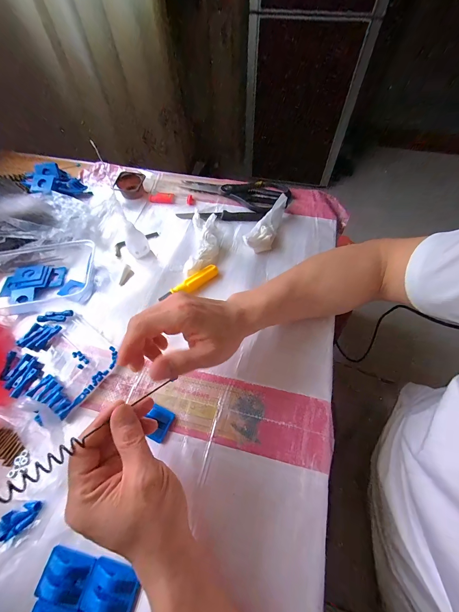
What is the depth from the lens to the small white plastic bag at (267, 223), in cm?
42.6
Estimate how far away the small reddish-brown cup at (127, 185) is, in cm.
49.1
